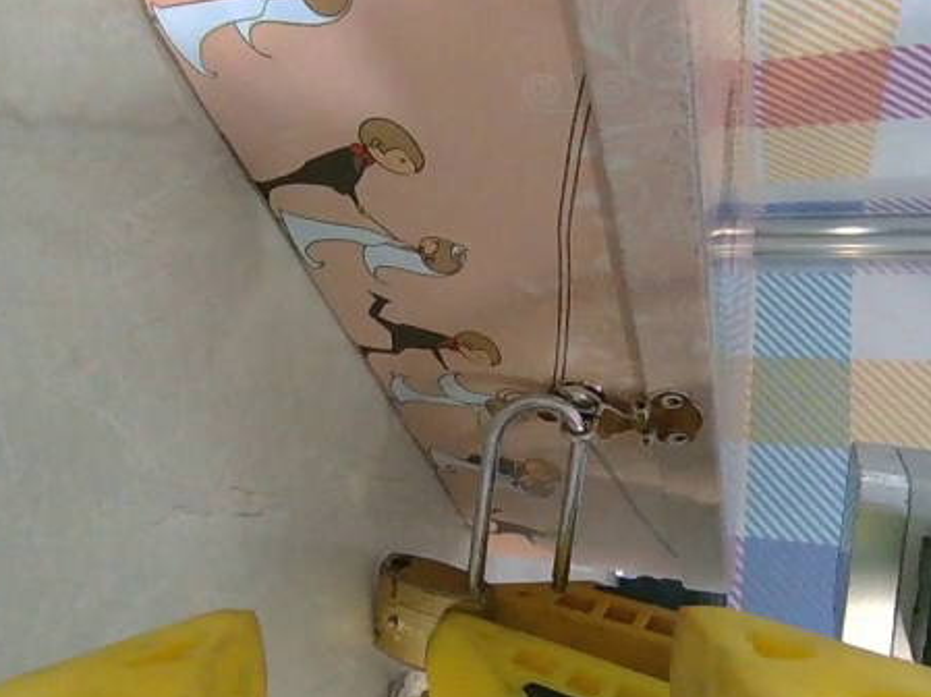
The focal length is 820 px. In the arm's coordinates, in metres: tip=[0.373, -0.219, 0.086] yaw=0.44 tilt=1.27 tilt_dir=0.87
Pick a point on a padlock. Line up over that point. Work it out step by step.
Padlock: pixel (407, 602)
Going straight down, the gripper lands at: (21, 590)
Error right in the image: about 0.102 m
Error up in the image: about -0.036 m
Image right, in the arm's axes = (cos(yaw), sin(yaw)) = (cos(0.44), sin(0.44)) = (0.905, 0.426)
Image up, in the arm's axes = (-sin(yaw), cos(yaw)) = (-0.426, 0.905)
Move = error right * image right + error up * image up = 0.102 * (0.905, 0.426) + (-0.036) * (-0.426, 0.905) = (0.108, 0.011) m
New position = tip + move = (0.373, -0.219) + (0.108, 0.011) = (0.481, -0.208) m
Distance to move = sqrt(0.108^2 + 0.011^2) = 0.109 m
Lined up before moving (within 0.02 m)? 0.109 >= 0.02, so no
